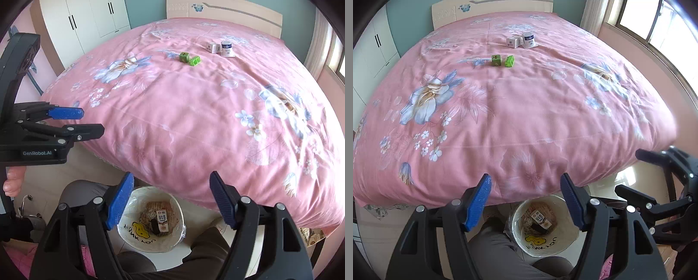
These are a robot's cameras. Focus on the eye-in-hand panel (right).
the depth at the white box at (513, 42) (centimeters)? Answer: About 43.1 cm
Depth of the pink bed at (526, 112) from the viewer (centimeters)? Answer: About 27.7 cm
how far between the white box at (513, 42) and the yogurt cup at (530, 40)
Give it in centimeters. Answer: About 6.8 cm
